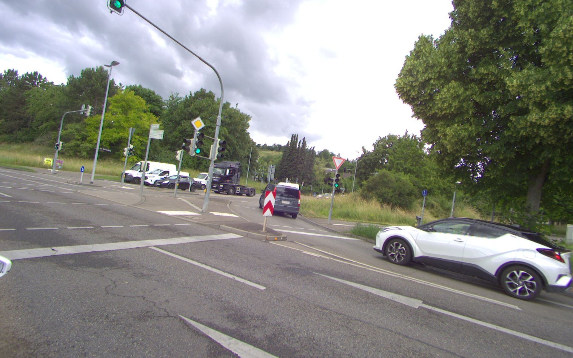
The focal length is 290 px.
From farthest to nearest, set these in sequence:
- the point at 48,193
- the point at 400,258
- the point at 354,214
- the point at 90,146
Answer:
the point at 90,146
the point at 354,214
the point at 48,193
the point at 400,258

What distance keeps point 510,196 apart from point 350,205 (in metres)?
13.7

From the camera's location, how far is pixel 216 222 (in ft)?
34.2

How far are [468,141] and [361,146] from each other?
36174 mm

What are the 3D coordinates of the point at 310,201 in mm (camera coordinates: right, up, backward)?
(2105, -1272, -27447)

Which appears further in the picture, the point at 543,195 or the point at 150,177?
the point at 150,177

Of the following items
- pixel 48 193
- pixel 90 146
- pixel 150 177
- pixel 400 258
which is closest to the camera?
pixel 400 258

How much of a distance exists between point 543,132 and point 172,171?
30.6 metres

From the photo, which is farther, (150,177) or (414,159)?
(414,159)

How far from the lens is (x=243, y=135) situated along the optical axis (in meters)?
62.3

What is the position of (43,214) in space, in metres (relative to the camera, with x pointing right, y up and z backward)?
(-6.31, -0.69, -7.61)

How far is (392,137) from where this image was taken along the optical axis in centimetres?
4541

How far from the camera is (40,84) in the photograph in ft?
185

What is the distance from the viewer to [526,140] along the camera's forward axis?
9357mm

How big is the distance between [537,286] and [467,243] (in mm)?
1441

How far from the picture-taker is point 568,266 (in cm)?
591

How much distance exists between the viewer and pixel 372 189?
2755 centimetres

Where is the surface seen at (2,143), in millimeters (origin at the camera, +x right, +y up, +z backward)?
(-50468, 7483, -52170)

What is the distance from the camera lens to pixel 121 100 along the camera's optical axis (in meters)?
48.0

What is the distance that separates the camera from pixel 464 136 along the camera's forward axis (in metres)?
9.39

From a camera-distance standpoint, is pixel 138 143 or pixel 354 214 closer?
pixel 354 214

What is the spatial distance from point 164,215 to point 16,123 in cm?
6335

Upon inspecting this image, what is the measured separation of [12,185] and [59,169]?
77.6 feet
